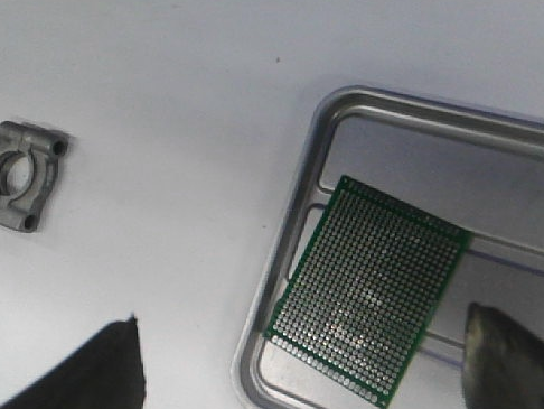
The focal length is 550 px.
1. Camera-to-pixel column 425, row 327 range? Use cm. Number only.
21.0
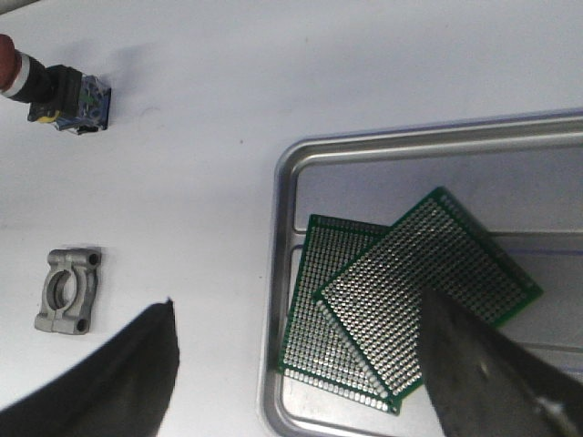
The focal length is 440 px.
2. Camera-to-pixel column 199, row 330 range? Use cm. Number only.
23.3
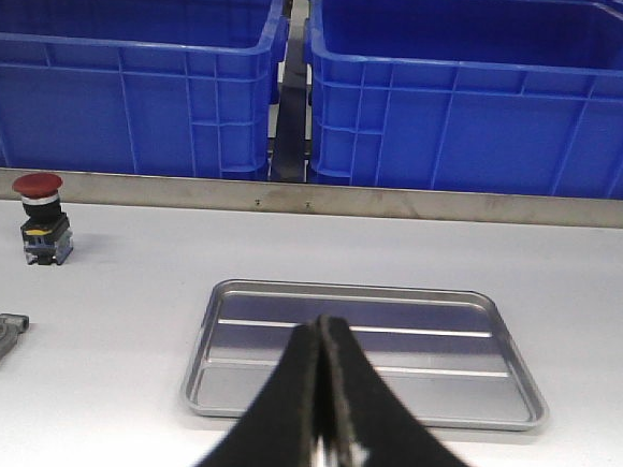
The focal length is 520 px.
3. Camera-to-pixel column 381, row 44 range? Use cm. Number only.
71.3
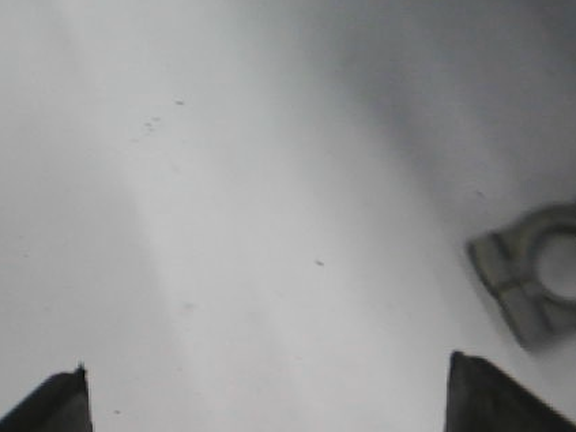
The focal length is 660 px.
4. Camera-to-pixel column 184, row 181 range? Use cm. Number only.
25.8
